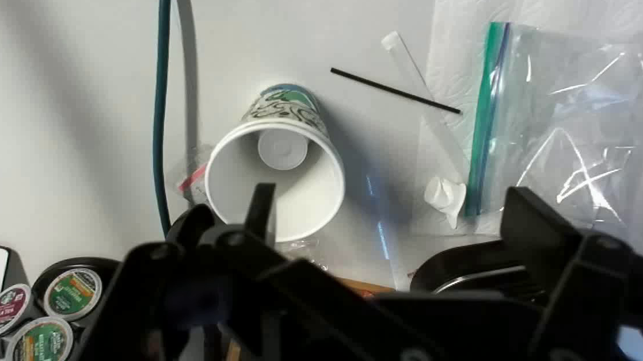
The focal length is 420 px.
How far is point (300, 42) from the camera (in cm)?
34.8
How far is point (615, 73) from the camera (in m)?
0.356
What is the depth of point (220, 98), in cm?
37.3
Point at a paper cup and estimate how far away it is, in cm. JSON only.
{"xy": [284, 110], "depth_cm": 29.1}
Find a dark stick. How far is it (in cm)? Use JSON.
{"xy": [348, 75], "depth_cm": 36.1}
